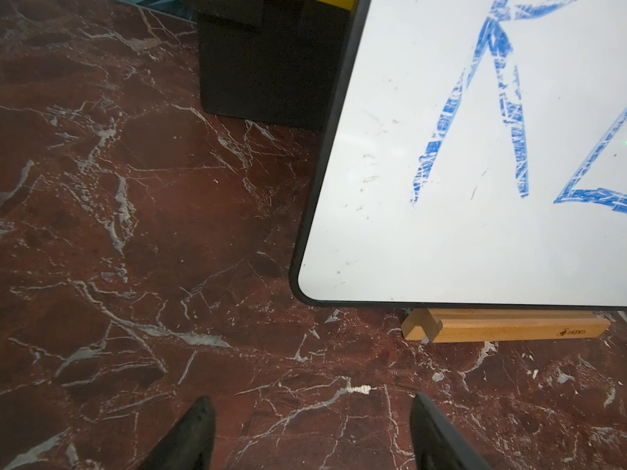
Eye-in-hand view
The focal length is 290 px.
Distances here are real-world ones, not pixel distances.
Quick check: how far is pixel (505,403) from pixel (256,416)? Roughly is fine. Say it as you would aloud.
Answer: Two hundred twenty-seven millimetres.
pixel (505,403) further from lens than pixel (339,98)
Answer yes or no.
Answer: Yes.
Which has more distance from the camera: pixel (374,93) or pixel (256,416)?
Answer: Pixel (256,416).
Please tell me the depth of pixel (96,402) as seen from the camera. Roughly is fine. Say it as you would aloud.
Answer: One hundred seventy-seven millimetres.
